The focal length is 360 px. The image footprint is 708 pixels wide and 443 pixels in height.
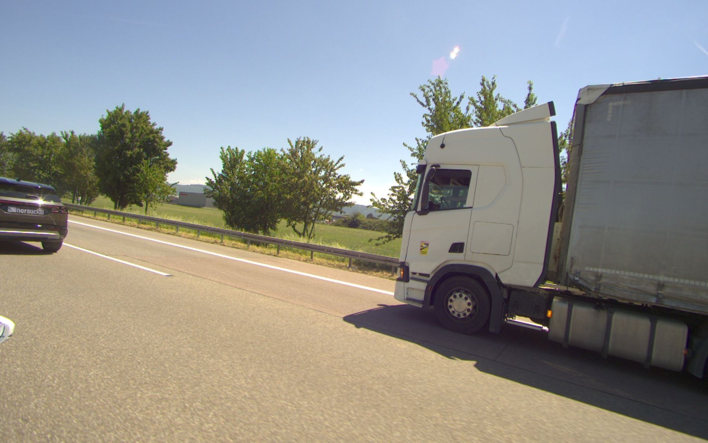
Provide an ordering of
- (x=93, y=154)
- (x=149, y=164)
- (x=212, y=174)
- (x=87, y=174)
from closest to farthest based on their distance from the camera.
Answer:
(x=212, y=174)
(x=149, y=164)
(x=93, y=154)
(x=87, y=174)

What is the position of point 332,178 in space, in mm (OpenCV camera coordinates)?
(-1541, -3354, 23763)

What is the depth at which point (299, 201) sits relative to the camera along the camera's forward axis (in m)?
21.6

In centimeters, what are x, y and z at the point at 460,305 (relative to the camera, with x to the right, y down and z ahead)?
(187, 128, 653)

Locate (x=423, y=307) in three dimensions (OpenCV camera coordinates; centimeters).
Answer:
(157, 170, 843)

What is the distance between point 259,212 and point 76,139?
95.7 feet

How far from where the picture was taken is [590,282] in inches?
242

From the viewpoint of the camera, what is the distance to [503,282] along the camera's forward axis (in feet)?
22.0

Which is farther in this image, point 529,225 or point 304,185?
point 304,185

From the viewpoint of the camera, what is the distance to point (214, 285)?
7.72 m

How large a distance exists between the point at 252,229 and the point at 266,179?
341 cm

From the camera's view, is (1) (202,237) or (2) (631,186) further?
(1) (202,237)

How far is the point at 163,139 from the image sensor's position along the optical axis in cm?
3526

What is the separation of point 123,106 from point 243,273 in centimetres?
3415

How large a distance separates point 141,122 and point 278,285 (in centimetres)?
3356

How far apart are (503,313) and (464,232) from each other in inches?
57.6

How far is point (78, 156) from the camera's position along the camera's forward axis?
38.2 meters

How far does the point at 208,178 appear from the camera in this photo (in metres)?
26.1

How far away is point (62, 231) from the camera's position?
7903mm

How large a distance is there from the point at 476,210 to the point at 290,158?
19.1 meters

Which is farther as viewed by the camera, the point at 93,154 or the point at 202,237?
the point at 93,154

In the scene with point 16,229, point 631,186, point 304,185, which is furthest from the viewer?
point 304,185

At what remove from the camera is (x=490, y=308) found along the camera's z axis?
6113 millimetres
